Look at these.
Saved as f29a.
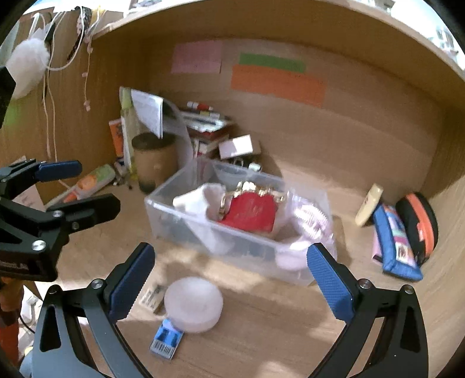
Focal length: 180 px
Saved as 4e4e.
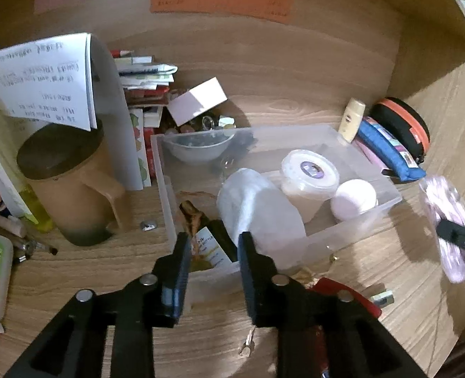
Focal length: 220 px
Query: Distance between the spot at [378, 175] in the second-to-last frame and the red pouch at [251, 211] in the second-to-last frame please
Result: Estimated: 333mm.
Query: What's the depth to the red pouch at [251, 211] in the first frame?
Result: 218mm, roughly.
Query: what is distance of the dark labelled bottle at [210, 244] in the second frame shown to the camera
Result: Looks like 170mm.
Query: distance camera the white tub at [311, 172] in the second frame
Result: The depth is 220mm.
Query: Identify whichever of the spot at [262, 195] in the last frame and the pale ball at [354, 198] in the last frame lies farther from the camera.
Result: It's the pale ball at [354, 198] in the last frame.
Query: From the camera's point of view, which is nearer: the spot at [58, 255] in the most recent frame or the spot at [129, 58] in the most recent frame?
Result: The spot at [58, 255] in the most recent frame, it seems.
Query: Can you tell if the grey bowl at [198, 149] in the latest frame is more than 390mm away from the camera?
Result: No
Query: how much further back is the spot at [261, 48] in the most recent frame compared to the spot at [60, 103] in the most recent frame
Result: I'd say 176mm.
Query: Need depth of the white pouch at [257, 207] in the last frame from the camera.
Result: Approximately 146mm.
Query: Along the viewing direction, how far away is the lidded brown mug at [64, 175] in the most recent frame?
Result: It's 124mm away.
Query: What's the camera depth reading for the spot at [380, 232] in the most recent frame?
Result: It's roughly 255mm from the lens.
